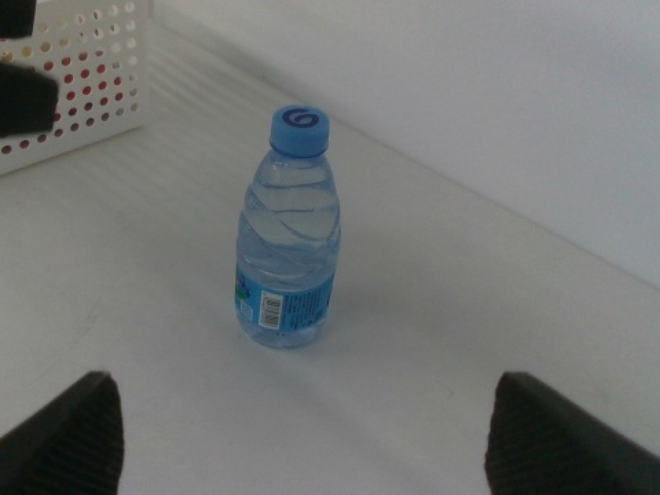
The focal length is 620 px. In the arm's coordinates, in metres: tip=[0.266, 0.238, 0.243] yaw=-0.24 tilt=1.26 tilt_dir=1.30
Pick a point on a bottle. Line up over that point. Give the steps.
Bottle: pixel (288, 235)
Going straight down, the gripper lands: below the picture
Offset right in the picture ≈ 0.008 m
Offset up in the picture ≈ 0.212 m
Picture right, in the arm's axes = (cos(yaw), sin(yaw)) = (cos(-0.24), sin(-0.24)) = (0.971, -0.238)
Picture up, in the arm's axes = (-sin(yaw), cos(yaw)) = (0.238, 0.971)
Move = offset right × picture right + offset up × picture up = 0.008 × (0.971, -0.238) + 0.212 × (0.238, 0.971) = (0.058, 0.204) m
New position = tip + move = (0.266, 0.238) + (0.058, 0.204) = (0.324, 0.442) m
Length of the move = √(0.058² + 0.204²) = 0.212 m
Already lined up (within 0.02 m)? 0.212 ≥ 0.02, so no
